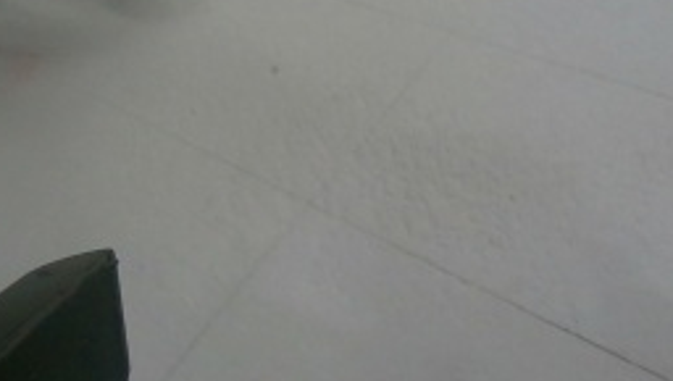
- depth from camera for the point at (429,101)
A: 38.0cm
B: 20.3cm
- B
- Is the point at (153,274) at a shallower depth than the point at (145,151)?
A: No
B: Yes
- B
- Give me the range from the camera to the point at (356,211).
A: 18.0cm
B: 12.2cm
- A
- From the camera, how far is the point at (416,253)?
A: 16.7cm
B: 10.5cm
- A
